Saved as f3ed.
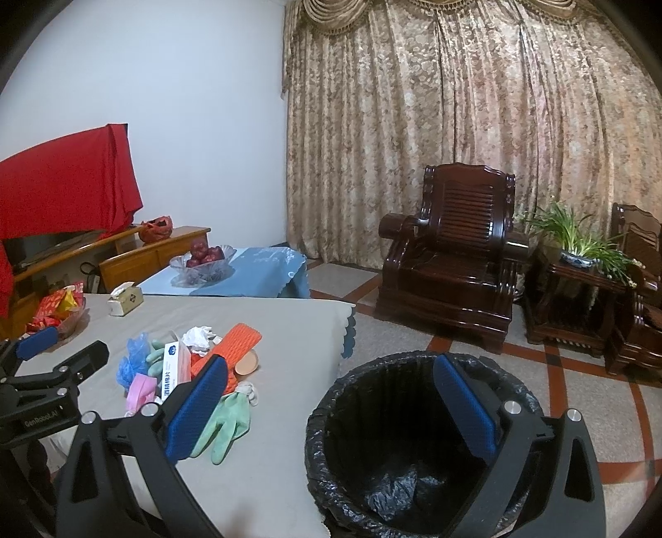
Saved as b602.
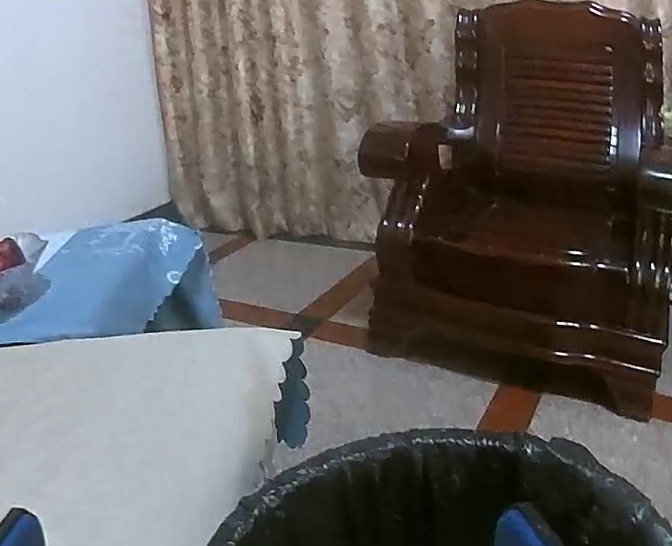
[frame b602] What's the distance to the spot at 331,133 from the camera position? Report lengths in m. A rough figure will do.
approx. 2.35 meters
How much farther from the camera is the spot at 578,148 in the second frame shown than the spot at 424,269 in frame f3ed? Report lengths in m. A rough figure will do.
0.32 meters
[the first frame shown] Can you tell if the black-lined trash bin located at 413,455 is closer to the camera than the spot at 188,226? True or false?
true
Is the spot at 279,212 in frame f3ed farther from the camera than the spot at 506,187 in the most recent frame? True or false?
true
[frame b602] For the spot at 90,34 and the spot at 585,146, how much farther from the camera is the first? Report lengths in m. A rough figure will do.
approx. 0.60 meters
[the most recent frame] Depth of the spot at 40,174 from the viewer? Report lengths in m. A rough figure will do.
approx. 2.10 meters
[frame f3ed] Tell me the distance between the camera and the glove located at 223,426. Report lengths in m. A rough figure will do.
approx. 0.29 meters
